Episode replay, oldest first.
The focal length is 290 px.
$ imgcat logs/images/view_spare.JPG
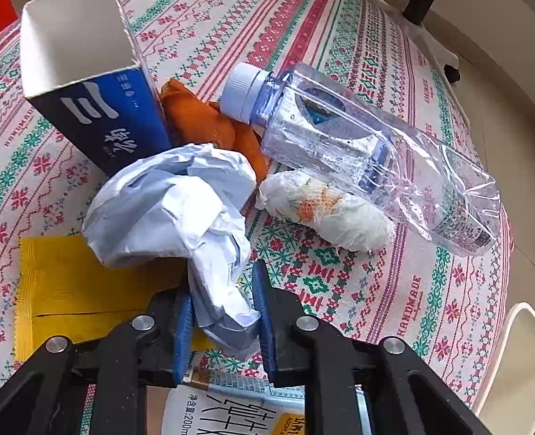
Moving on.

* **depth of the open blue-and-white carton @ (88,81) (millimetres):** 67
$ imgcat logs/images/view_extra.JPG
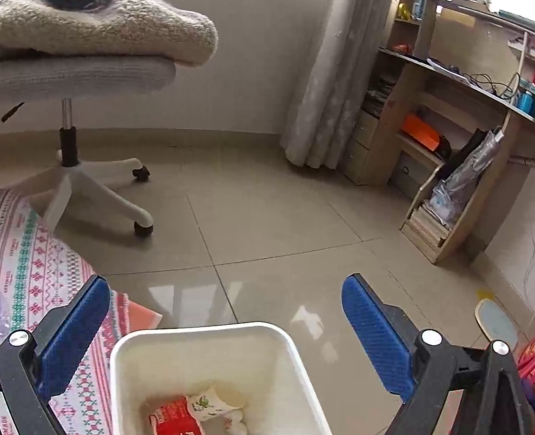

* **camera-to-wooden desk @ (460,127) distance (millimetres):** 1149
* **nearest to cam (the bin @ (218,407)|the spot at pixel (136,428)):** spot at pixel (136,428)
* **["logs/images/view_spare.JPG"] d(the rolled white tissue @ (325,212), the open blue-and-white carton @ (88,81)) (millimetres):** 126
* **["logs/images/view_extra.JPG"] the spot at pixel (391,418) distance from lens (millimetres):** 524
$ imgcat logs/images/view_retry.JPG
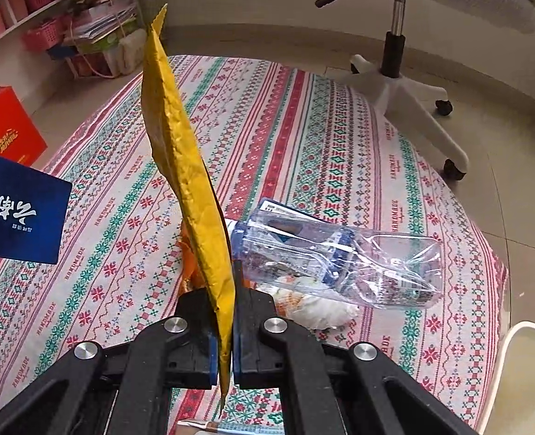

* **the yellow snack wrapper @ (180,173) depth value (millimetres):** 70
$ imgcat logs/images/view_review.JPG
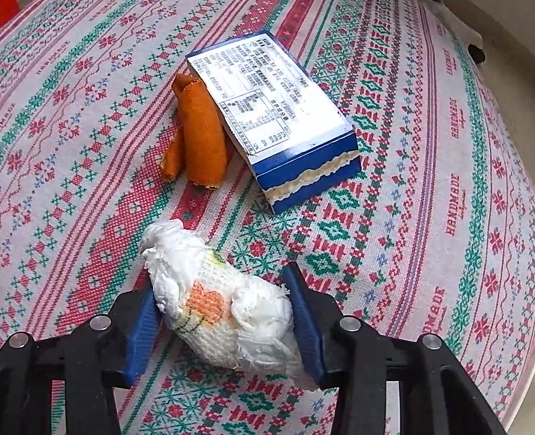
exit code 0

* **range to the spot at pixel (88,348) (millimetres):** 61
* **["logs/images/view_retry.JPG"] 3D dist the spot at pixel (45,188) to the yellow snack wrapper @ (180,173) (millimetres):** 125
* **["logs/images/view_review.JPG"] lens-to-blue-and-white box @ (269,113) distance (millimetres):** 135
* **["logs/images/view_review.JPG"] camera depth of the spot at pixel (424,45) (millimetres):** 194
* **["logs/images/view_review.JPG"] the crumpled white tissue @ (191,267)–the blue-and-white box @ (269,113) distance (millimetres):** 83
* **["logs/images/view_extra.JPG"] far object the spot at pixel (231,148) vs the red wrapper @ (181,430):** spot at pixel (231,148)
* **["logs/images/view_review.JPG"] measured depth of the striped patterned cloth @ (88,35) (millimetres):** 168
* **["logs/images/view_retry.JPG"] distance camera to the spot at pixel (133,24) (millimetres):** 946
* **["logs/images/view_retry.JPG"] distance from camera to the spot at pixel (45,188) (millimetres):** 132
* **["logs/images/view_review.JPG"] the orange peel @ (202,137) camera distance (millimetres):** 126
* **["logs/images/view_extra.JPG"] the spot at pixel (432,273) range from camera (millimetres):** 1032
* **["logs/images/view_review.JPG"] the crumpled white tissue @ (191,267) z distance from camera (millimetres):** 100
